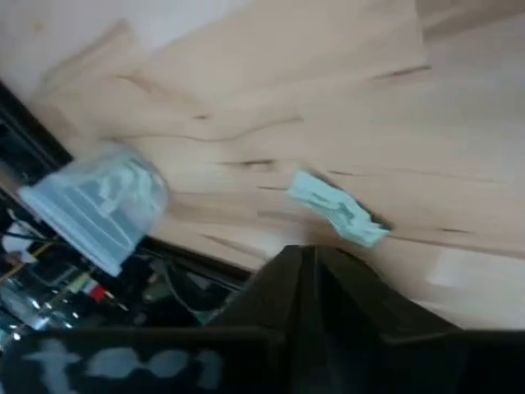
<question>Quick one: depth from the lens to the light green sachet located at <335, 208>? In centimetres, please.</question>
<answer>Around 19.3 centimetres.</answer>
